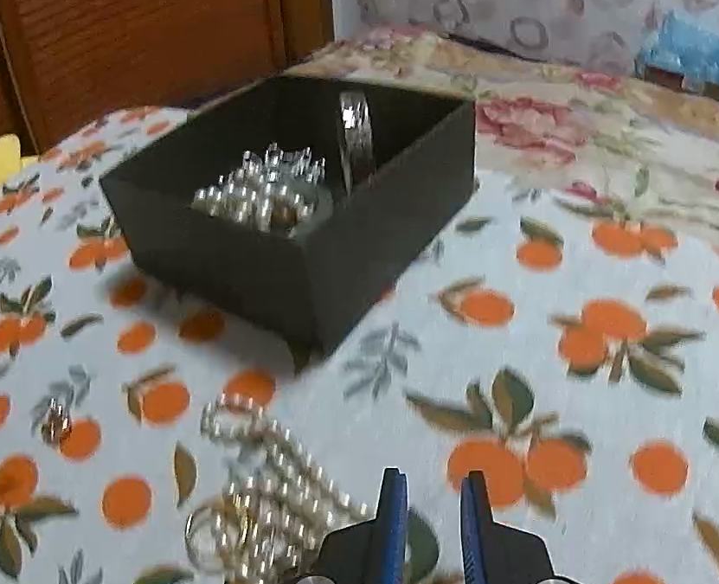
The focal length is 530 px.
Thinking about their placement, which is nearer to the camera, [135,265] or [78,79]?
[135,265]

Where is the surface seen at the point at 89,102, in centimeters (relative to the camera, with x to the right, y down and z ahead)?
(-54.3, -38.5, 91.9)

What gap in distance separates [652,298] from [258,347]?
0.168 metres

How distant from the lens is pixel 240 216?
0.245m

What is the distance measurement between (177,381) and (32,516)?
0.269 feet

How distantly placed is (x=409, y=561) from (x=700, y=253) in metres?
0.201

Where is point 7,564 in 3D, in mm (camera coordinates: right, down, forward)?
(-137, 94, 148)

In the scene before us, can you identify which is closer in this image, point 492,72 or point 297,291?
point 297,291

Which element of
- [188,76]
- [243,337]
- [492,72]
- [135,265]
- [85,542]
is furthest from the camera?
[492,72]

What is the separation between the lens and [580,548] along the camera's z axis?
0.442 ft

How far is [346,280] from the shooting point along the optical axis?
19.4cm

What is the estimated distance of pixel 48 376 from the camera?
215 millimetres

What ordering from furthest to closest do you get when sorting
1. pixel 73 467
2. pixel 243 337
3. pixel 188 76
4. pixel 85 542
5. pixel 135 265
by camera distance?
pixel 188 76 > pixel 135 265 > pixel 243 337 > pixel 73 467 > pixel 85 542

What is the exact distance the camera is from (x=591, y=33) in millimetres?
1695

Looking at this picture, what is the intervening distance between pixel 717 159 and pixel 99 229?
1066 millimetres

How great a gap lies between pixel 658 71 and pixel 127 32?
1.584m

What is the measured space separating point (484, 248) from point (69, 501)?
206 mm

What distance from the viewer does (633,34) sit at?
1604 mm

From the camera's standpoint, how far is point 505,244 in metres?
0.242

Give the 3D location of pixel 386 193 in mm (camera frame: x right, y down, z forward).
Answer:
(9, -37, 196)

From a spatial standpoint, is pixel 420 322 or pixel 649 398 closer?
pixel 649 398

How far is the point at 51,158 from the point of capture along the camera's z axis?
41.2 centimetres

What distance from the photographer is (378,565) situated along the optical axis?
0.081m
